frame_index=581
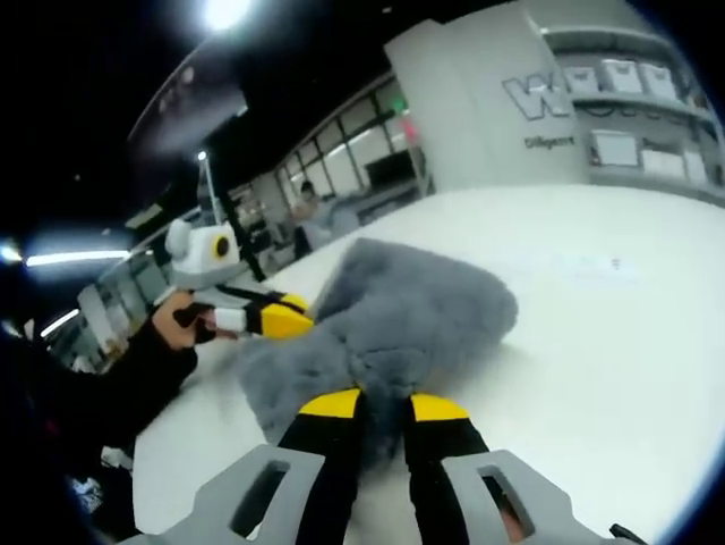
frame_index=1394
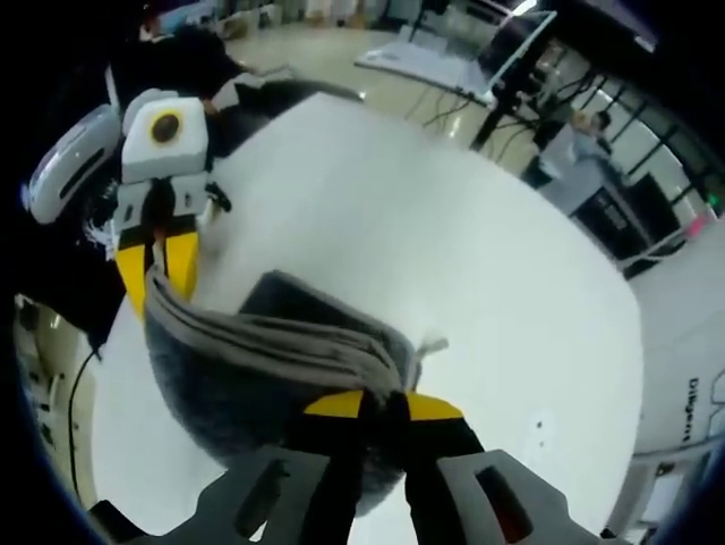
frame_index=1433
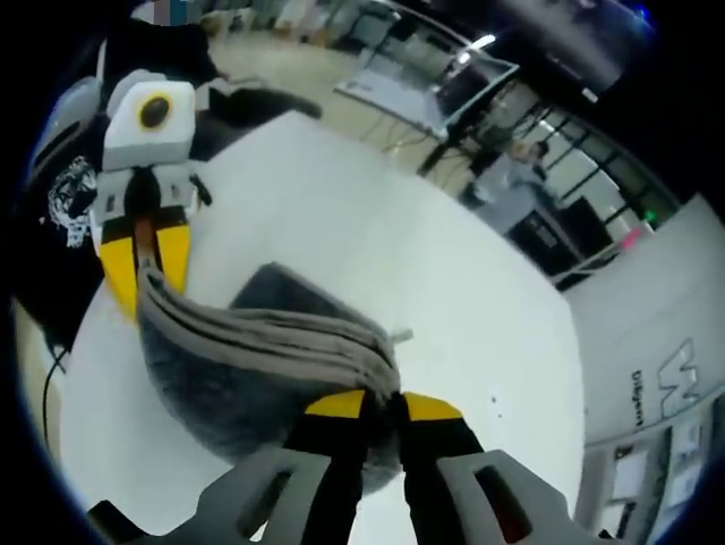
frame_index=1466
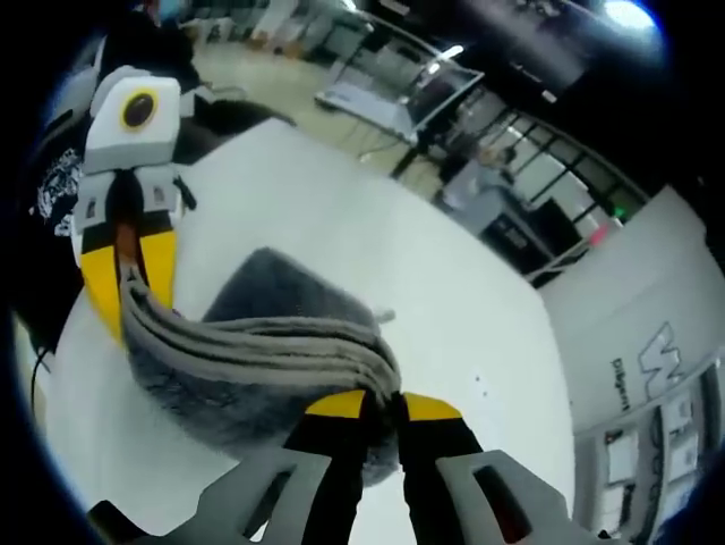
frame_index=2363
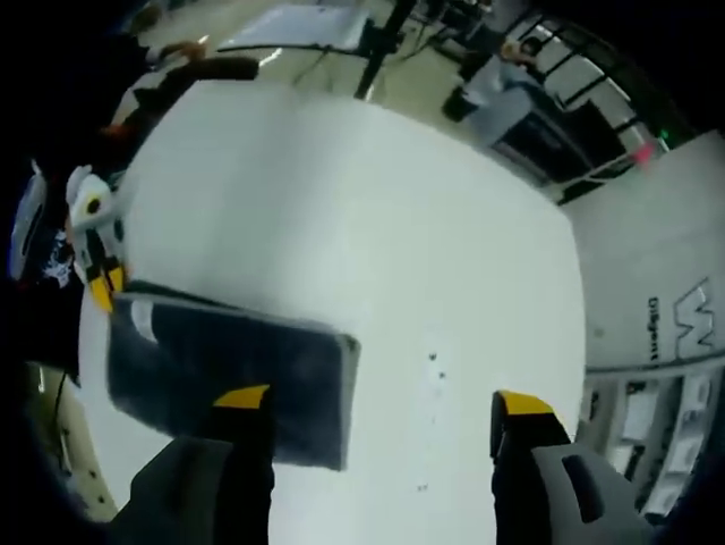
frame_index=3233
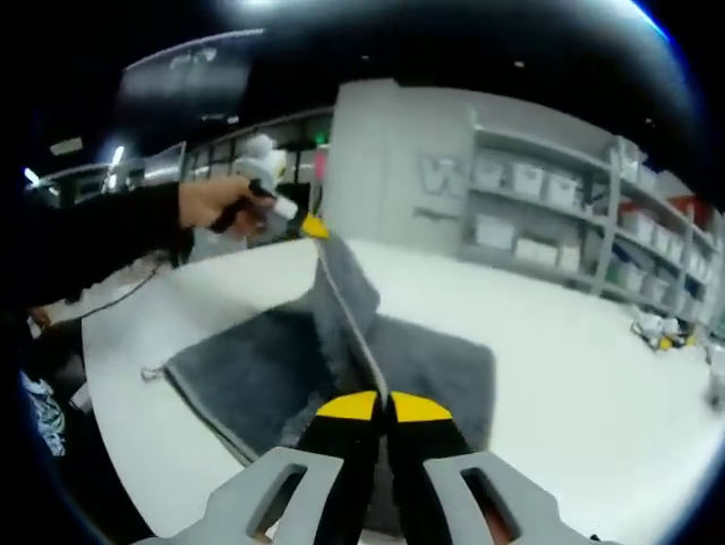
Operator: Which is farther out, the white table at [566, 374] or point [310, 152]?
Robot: point [310, 152]
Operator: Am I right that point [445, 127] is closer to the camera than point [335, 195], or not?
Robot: Yes
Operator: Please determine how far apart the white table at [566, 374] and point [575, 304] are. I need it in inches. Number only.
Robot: 21.7
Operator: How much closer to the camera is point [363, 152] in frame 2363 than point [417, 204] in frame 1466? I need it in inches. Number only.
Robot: 9.9
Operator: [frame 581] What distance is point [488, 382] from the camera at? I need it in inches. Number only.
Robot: 6.0
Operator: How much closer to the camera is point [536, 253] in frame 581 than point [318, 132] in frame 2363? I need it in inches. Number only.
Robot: 2.6
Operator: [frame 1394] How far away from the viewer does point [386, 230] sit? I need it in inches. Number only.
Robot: 12.1
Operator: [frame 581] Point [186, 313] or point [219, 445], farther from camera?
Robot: point [186, 313]
